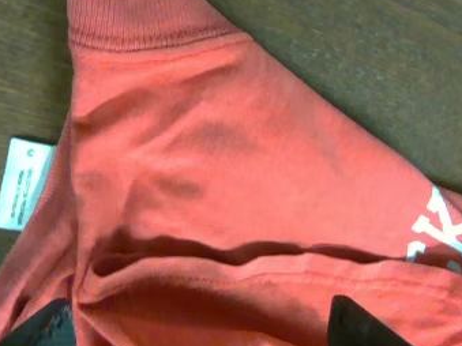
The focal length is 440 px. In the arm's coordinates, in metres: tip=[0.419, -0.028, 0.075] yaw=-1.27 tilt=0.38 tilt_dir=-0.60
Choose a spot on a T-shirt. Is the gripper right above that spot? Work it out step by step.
T-shirt: pixel (232, 210)
Spot straight below the gripper: (143, 216)
Gap right in the image ≈ 0.035 m
Gap up in the image ≈ -0.001 m
Image right, in the arm's axes = (cos(yaw), sin(yaw)) = (cos(-1.27), sin(-1.27)) = (0.296, -0.955)
Image up, in the arm's axes = (-sin(yaw), cos(yaw)) = (0.955, 0.296)
Move = gap right × image right + gap up × image up = 0.035 × (0.296, -0.955) + (-0.001) × (0.955, 0.296) = (0.009, -0.034) m
Target = tip + move = (0.419, -0.028) + (0.009, -0.034) = (0.428, -0.062) m
Distance to move = √(0.009² + (-0.034)²) = 0.035 m
Lined up (within 0.02 m)? 0.035 ≥ 0.02, so no
